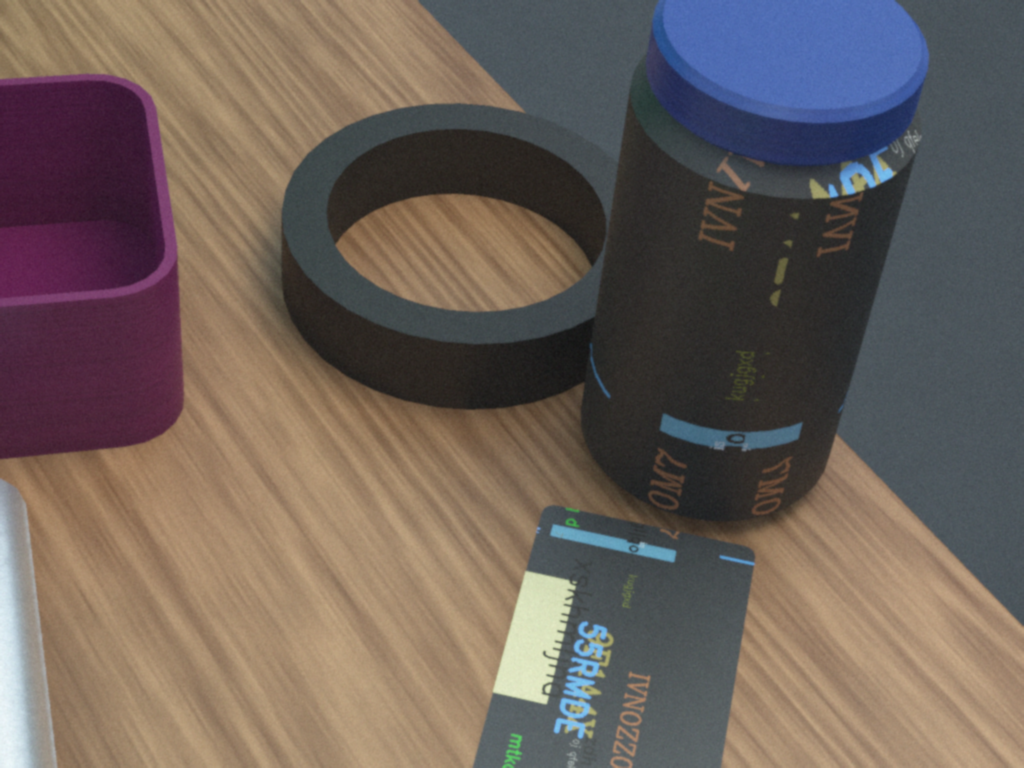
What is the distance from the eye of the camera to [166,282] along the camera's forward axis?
0.47m

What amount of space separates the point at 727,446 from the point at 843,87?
9.8 cm

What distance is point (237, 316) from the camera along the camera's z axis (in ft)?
1.77

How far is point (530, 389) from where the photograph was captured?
52.1 cm

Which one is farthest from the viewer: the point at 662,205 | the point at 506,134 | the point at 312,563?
the point at 506,134

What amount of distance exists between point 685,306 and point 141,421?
14.3cm

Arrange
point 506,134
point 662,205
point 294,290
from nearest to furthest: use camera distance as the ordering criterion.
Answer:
point 662,205, point 294,290, point 506,134

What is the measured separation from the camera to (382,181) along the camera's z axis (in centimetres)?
56.8

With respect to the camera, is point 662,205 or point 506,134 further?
point 506,134

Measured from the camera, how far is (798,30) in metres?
0.43

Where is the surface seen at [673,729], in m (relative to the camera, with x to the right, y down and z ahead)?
(0.037, 0.079, 0.453)

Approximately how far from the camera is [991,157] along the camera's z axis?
1.68 metres

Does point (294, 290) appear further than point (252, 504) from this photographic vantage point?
Yes

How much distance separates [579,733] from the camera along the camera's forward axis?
450 mm

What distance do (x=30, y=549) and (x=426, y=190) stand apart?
6.94 inches

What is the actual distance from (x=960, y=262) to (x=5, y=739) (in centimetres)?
127.2

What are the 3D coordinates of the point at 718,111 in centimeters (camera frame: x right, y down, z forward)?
(4.3, -5.7, 41.3)

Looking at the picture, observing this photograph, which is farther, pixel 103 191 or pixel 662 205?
pixel 103 191

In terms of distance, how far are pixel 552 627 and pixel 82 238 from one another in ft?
0.59

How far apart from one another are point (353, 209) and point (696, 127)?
16.8 cm

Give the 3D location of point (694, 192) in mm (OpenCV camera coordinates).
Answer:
(39, -41, 426)

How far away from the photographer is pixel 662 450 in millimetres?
480

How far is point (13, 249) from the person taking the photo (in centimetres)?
54.6
